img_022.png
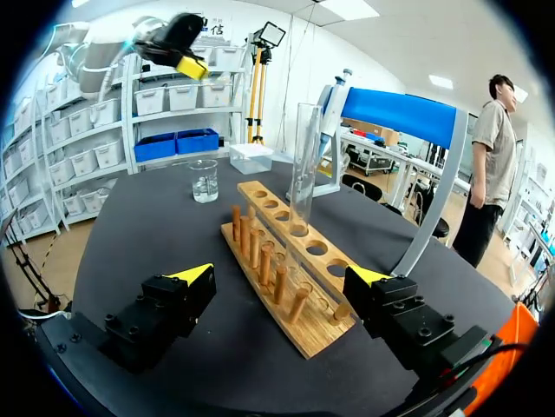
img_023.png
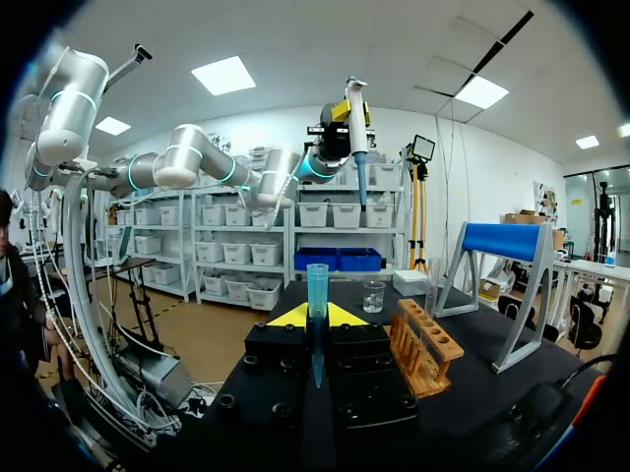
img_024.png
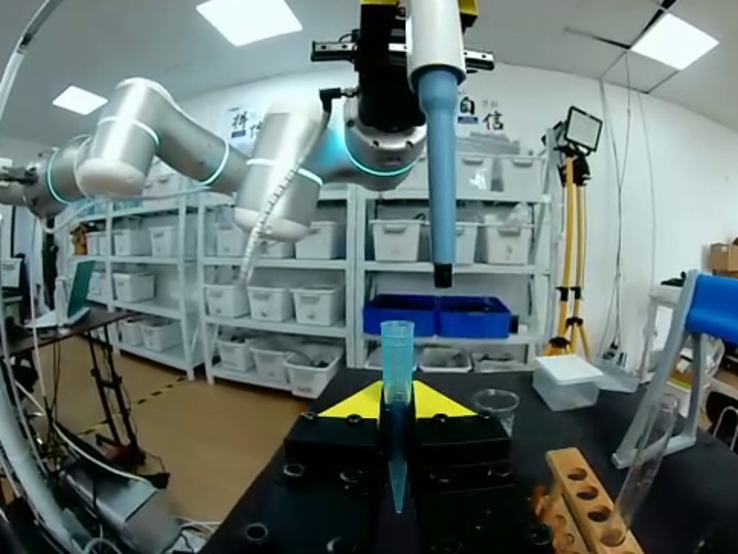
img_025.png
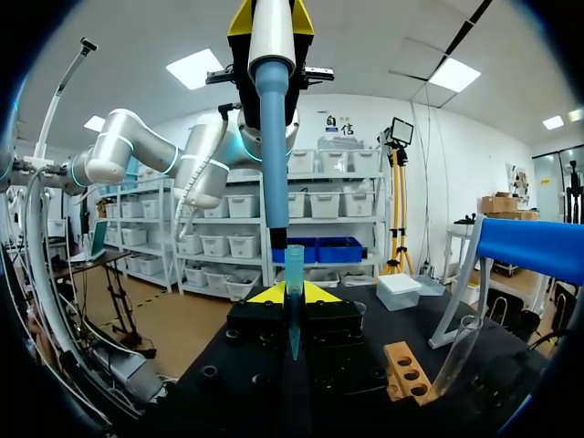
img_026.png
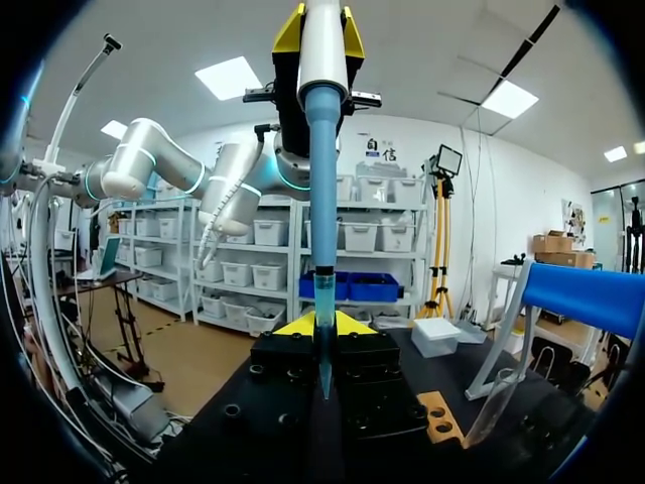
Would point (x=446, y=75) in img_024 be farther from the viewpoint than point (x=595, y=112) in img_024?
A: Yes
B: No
B
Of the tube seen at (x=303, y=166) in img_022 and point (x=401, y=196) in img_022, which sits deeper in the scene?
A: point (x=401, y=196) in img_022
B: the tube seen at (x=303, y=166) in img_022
A
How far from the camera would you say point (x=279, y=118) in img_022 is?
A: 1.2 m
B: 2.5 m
B
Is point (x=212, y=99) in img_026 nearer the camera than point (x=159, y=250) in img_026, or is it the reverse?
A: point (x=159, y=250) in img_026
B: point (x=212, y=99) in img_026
B
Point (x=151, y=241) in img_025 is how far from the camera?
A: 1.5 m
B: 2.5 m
B
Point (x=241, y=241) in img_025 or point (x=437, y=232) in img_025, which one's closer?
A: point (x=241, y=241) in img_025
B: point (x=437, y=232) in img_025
A
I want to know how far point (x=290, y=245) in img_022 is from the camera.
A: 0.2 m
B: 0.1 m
A
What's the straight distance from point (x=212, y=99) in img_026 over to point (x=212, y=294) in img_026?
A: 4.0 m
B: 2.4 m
B
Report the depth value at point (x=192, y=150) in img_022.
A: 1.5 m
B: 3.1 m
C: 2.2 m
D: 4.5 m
A
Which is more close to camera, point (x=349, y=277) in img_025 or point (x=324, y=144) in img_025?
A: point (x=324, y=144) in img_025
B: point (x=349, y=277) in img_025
B
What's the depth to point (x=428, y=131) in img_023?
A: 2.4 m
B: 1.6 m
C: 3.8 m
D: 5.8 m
A
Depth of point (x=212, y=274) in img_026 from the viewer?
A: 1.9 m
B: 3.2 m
A
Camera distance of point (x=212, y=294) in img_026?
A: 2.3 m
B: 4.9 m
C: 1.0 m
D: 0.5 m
A
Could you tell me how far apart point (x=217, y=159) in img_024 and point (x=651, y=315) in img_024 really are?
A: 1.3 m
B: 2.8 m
B
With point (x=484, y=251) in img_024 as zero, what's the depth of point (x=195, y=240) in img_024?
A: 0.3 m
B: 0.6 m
B
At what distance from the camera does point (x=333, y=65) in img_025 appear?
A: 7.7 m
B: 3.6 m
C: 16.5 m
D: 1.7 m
D
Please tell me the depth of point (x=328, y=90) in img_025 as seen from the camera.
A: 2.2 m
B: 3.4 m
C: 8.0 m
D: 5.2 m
A
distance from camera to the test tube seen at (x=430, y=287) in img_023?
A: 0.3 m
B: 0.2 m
A
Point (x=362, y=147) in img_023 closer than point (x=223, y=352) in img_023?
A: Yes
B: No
A
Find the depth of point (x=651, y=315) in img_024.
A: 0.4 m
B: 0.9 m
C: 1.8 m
C
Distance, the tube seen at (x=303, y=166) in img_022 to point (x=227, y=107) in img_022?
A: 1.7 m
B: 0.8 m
A
